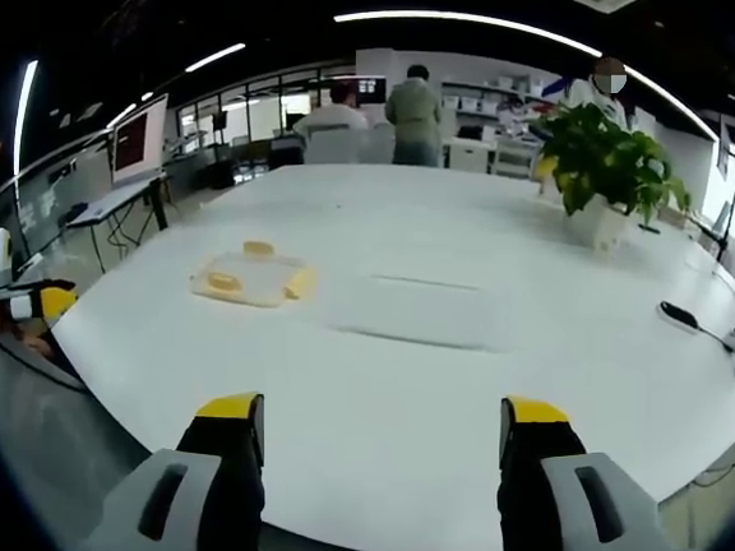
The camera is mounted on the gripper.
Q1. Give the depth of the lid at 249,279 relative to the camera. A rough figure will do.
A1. About 37 cm.

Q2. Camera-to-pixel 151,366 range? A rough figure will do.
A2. About 23 cm.

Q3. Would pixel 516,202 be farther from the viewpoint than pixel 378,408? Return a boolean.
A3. True

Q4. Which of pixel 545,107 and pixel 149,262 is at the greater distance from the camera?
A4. Pixel 545,107.

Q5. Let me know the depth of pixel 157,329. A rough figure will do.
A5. About 28 cm.

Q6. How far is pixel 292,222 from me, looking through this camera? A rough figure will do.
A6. About 56 cm.

